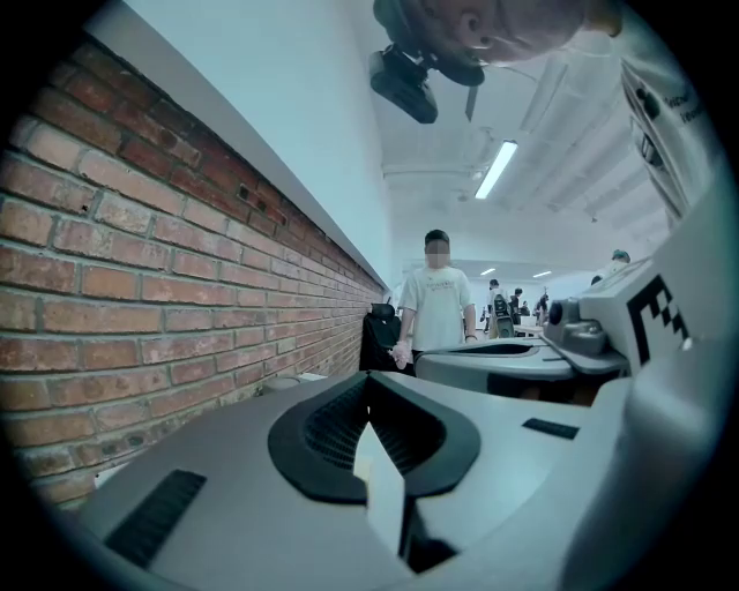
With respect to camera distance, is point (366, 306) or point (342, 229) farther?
point (366, 306)

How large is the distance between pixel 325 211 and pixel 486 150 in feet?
7.705

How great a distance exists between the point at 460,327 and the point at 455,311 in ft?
0.405

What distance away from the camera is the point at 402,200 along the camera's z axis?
311.6cm

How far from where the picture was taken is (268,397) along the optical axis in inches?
2.91

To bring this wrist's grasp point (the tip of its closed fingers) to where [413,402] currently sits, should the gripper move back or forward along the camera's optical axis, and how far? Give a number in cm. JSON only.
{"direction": "back", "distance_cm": 3.9}

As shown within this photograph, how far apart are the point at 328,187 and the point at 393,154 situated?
2224mm

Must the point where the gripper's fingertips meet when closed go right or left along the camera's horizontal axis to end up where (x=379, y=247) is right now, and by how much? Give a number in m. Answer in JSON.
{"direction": "right", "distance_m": 0.097}

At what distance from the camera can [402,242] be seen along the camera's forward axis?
141.48 inches

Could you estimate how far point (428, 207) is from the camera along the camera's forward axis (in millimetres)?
3262

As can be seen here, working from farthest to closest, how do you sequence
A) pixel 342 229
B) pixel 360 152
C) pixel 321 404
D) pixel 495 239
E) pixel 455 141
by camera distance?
pixel 495 239 > pixel 455 141 > pixel 360 152 > pixel 342 229 > pixel 321 404

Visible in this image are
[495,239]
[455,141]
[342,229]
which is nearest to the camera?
[342,229]

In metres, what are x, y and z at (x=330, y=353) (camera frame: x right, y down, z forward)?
(-0.240, 0.381, 1.030)

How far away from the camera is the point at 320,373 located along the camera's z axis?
0.890 m

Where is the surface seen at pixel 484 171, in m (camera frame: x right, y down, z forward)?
(1.540, -1.631, 1.802)

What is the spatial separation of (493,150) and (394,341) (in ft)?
8.526

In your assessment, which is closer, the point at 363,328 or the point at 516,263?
the point at 363,328

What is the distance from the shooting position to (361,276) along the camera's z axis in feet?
5.637

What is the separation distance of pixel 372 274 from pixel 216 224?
5.053ft

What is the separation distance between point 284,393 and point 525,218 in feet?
16.822

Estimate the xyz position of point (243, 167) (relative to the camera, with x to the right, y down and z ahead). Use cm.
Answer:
(-34.4, -34.0, 35.0)

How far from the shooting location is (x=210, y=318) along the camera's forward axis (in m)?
0.322

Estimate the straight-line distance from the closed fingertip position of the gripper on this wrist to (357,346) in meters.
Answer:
1.626

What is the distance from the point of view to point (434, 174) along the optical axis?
6.383 ft

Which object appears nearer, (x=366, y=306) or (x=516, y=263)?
(x=366, y=306)

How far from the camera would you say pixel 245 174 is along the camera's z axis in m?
0.365

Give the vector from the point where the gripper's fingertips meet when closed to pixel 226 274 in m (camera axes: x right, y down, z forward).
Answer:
(-0.366, -0.100, 0.254)
